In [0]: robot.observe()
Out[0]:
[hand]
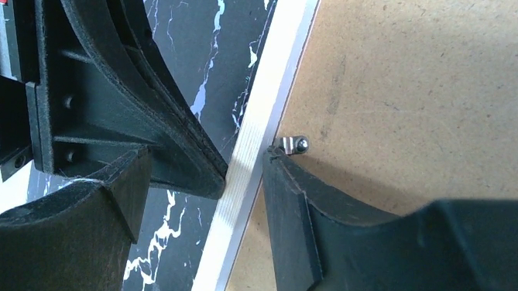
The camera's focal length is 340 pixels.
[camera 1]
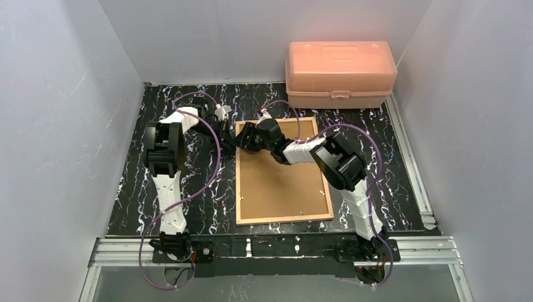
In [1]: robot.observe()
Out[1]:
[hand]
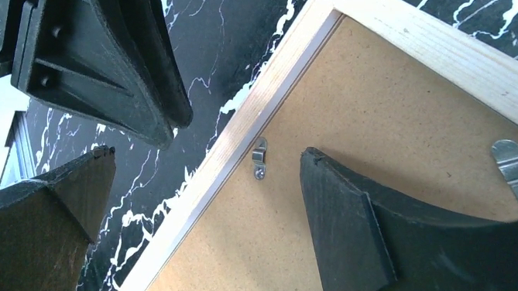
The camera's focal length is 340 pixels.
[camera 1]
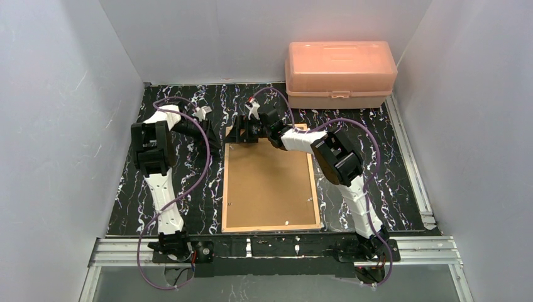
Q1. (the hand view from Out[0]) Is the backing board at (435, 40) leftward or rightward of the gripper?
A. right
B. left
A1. A.

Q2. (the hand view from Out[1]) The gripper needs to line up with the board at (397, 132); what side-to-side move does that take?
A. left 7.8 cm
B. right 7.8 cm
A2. B.

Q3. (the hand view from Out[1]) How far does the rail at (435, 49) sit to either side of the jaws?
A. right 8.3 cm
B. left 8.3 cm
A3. A.

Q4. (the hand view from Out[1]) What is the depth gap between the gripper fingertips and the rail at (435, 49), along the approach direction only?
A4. 0.8 cm

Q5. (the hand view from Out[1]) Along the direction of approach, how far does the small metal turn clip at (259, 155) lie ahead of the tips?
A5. 1.5 cm

